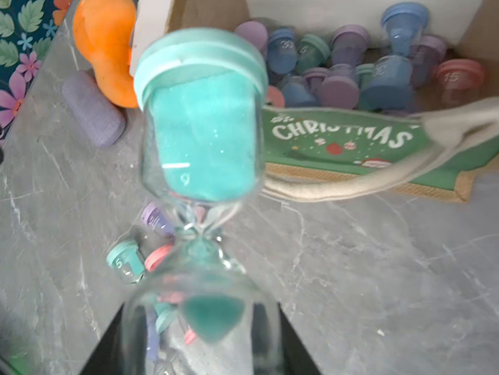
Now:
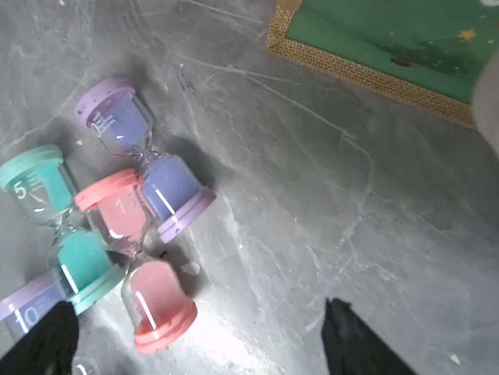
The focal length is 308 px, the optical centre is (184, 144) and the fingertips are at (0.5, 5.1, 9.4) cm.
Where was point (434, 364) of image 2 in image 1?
[368, 338]
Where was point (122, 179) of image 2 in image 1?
[166, 249]
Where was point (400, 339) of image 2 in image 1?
[343, 324]
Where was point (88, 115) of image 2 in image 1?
[147, 218]
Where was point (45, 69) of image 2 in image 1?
[126, 201]
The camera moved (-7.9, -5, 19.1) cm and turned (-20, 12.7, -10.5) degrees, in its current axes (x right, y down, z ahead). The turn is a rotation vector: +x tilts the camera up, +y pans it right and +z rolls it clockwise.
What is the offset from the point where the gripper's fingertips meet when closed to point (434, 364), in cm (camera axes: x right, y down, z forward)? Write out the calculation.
Same point in image 1: (368, 338)
Lens distortion: small
Corrected for the turn = (368, 338) rotated by (20, -12.7, 10.5) degrees = (246, 219)
Disparity in x = 246 - 434 = -188 px
Pixels from centre = 246 - 184 = 62 px
Depth = (focal length * move right - pixels from centre * move ahead) / disparity = (308 * (-7.9) - 62 * 19.1) / (-188) = (-2433.2 - 1184.2) / (-188) = -3617.4 / (-188) = 19.2 cm
Right of the camera ~ 15.6 cm
Down from the camera ~ 12.8 cm
From the fingertips = (right, down, depth) - fingertips = (15.6, 12.8, 19.2) - (0.5, 5.1, 9.4) = (15.1, 7.7, 9.8) cm
Would closing now pinch that exact spot? no
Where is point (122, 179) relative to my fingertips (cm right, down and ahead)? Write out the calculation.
Same point in image 1: (166, 249)
Lens distortion: small, but non-square pixels can throw off triangulation
Depth ~ 20.1 cm
Right of the camera ~ -4.1 cm
Down from the camera ~ 2.1 cm
From the fingertips = (right, down, depth) - fingertips = (-4.1, 2.1, 20.1) - (0.5, 5.1, 9.4) = (-4.6, -3.0, 10.7) cm
Would closing now pinch that exact spot? no
